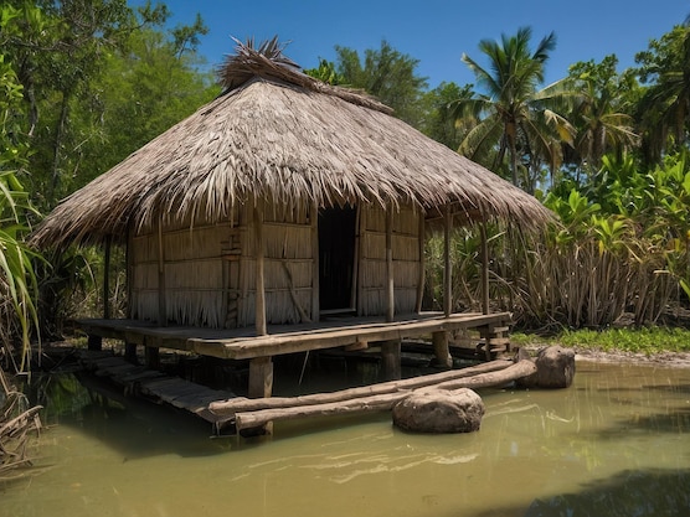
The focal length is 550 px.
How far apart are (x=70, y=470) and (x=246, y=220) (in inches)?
139

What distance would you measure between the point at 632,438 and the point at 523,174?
22.6 metres

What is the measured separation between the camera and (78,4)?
979cm

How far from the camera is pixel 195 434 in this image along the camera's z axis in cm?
581

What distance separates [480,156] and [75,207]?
15441mm

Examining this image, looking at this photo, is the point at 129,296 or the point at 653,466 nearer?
the point at 653,466

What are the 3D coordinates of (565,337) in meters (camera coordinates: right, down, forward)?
(4.84, 1.75, 12.20)

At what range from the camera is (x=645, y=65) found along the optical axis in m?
25.1

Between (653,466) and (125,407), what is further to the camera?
(125,407)

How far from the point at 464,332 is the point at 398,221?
171 inches

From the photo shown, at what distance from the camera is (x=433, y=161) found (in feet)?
28.2

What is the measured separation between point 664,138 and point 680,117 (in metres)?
1.04

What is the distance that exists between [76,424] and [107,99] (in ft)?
36.7

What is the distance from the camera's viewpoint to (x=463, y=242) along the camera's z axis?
48.4 ft

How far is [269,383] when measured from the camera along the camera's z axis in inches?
233

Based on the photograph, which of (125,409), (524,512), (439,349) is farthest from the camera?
(439,349)

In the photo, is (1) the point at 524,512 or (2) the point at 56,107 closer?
(1) the point at 524,512

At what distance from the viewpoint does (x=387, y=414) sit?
664 cm

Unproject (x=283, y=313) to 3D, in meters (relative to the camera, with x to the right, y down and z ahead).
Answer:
(-0.84, 0.75, 7.49)

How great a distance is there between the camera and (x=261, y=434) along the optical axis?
18.4ft

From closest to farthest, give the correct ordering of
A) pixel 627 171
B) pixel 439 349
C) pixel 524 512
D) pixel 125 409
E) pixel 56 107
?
1. pixel 524 512
2. pixel 125 409
3. pixel 439 349
4. pixel 56 107
5. pixel 627 171

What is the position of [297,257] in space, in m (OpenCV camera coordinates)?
(-0.67, -0.02, 7.64)

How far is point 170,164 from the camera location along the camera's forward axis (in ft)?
21.7
